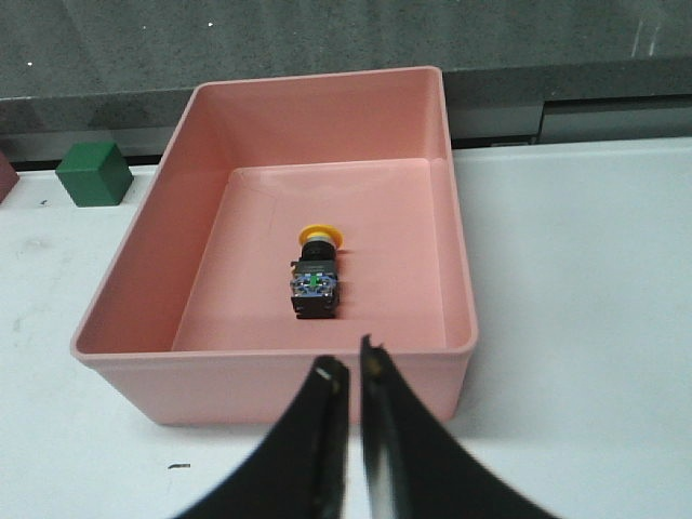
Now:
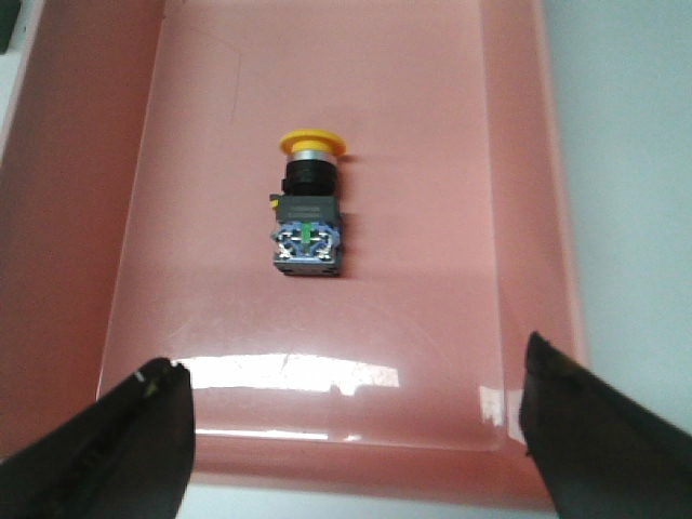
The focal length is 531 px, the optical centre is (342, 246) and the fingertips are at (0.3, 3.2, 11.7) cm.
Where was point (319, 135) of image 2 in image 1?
[325, 227]
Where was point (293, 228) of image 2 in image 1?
[305, 278]
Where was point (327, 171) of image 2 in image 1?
[329, 248]
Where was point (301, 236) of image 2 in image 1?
[310, 283]
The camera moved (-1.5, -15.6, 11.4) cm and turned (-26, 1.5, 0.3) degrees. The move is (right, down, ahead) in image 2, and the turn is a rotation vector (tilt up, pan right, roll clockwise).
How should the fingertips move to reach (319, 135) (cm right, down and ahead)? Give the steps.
Same point in image 1: (325, 227)
Lens distortion: small
Corrected for the turn = (325, 227) rotated by (26, -1.5, -0.3) degrees = (307, -37)
Disparity in y = -37 - 135 = -172 px
Pixels from centre = -37 - 246 = -283 px
Depth = (focal length * move down - pixels from centre * move ahead) / disparity = (531 * (-15.6) - (-283) * 11.4) / (-172) = (-8283.6 - (-3226.2)) / (-172) = -5057.4 / (-172) = 29.4 cm
Right of the camera = (x - centre x) * depth / focal length = (319 - 342) * 29.4 / 531 = -1.3 cm
Down from the camera = (y - centre y) * depth / focal length = (135 - 246) * 29.4 / 531 = -6.1 cm
From the fingertips = (right, down, depth) - fingertips = (-1.3, -6.1, 29.4) - (0.3, 3.2, 11.7) = (-1.6, -9.3, 17.7) cm
Would the fingertips close on that exact spot? no
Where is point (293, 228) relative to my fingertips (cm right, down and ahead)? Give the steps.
Same point in image 1: (305, 278)
Lens distortion: small
Corrected for the turn = (305, 278) rotated by (26, -1.5, -0.3) degrees = (287, 26)
Disparity in y = 26 - 228 = -202 px
Pixels from centre = 26 - 246 = -220 px
Depth = (focal length * move down - pixels from centre * move ahead) / disparity = (531 * (-15.6) - (-220) * 11.4) / (-202) = (-8283.6 - (-2508)) / (-202) = -5775.6 / (-202) = 28.6 cm
Right of the camera = (x - centre x) * depth / focal length = (293 - 342) * 28.6 / 531 = -2.6 cm
Down from the camera = (y - centre y) * depth / focal length = (228 - 246) * 28.6 / 531 = -1.0 cm
From the fingertips = (right, down, depth) - fingertips = (-2.6, -1.0, 28.6) - (0.3, 3.2, 11.7) = (-2.9, -4.2, 16.9) cm
Would the fingertips close on that exact spot? no
